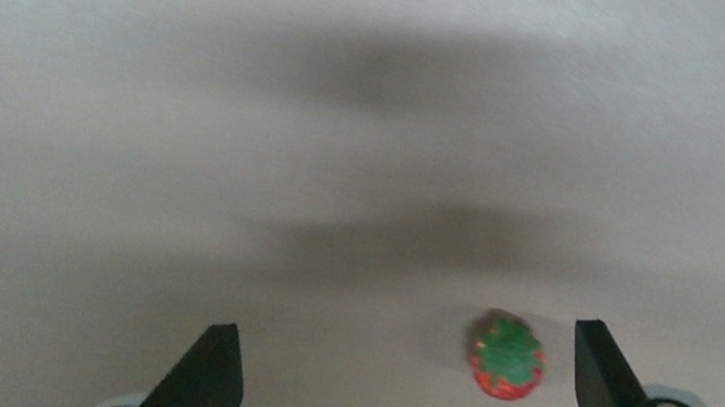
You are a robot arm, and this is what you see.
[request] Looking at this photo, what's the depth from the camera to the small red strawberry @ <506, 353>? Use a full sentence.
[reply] The estimated depth of the small red strawberry @ <506, 353> from the camera is 24.0 centimetres.
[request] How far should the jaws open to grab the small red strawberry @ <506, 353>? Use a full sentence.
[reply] To grasp the small red strawberry @ <506, 353>, the gripper must open about 3.0 centimetres.
